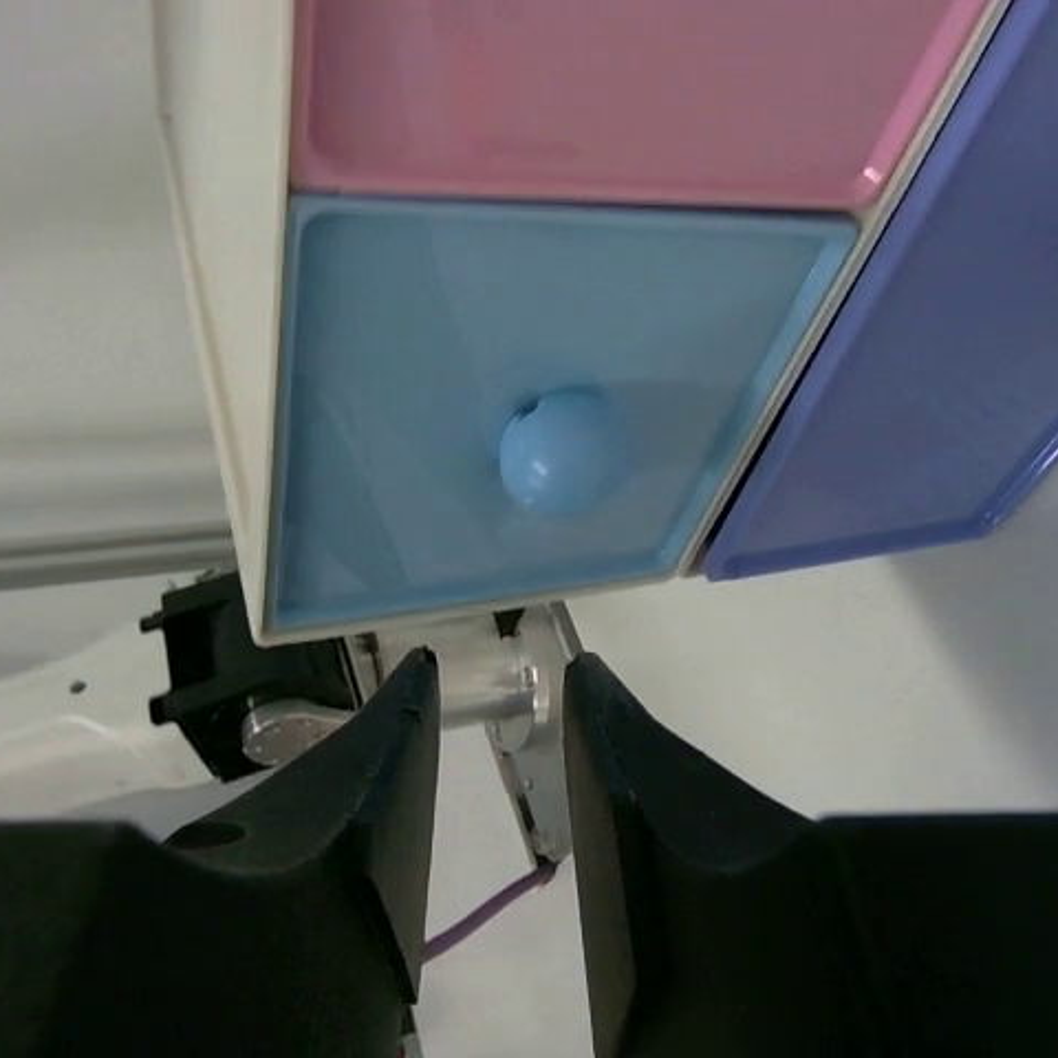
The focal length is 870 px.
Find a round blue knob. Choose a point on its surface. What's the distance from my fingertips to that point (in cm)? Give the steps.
Where the fingertips would meet: at (502, 666), depth: about 14.9 cm
Round blue knob: at (563, 461), depth: about 11.9 cm
Ahead = object depth - fingertip depth = 11.9 - 14.9 = -3.0 cm
Right of the fingertips: about 0.9 cm
Down from the fingertips: about -3.2 cm
Distance = sqrt(ahead^2 + right^2 + down^2) = sqrt((-3.0)^2 + 0.9^2 + (-3.2)^2) = 4.5 cm
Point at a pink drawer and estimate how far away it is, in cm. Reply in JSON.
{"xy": [587, 100], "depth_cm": 9.3}
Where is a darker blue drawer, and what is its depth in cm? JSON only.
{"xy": [1039, 258], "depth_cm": 13.4}
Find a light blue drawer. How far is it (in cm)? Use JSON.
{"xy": [525, 391], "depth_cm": 12.0}
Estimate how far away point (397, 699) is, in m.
0.115
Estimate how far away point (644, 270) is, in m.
0.112
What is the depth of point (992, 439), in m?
0.171
